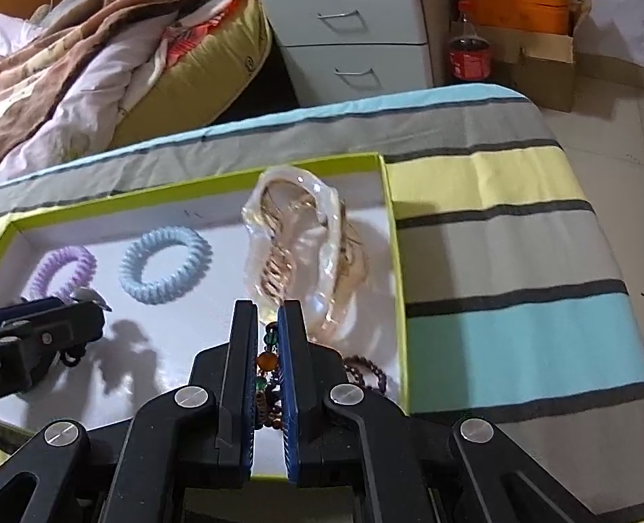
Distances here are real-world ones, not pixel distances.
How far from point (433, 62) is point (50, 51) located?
1.032m

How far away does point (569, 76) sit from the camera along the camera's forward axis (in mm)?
853

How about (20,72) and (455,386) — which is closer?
(455,386)

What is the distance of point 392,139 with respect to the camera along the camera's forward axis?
0.848 ft

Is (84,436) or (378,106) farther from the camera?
(378,106)

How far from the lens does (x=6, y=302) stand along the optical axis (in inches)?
9.55

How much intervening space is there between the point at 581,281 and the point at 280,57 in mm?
1031

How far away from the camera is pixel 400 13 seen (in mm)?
747

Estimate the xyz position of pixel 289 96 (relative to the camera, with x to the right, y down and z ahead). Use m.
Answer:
(-0.086, -0.472, 1.135)

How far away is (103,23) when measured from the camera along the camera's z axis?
73.6cm

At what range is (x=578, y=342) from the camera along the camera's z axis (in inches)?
6.02

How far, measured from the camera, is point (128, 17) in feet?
2.277

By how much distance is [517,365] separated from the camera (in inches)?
6.15

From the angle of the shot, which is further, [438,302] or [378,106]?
[378,106]

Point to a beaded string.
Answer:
(267, 375)

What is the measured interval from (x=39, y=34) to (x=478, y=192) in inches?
68.81

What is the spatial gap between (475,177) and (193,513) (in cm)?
21.9

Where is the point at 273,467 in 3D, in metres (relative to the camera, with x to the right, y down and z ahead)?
(-0.016, 0.082, 0.151)
